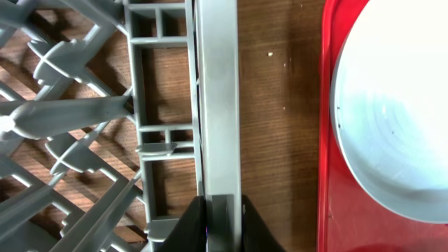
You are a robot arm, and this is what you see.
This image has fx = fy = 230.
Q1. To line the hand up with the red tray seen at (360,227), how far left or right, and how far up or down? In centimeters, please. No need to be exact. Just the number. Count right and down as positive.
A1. 11, 8

